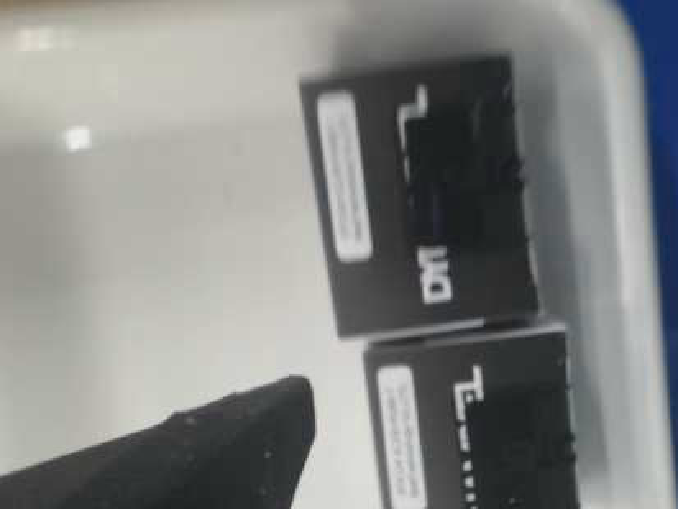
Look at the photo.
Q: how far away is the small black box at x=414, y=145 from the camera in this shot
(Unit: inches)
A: ~9.4 inches
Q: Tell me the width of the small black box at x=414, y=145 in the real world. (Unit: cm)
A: ~4.5 centimetres
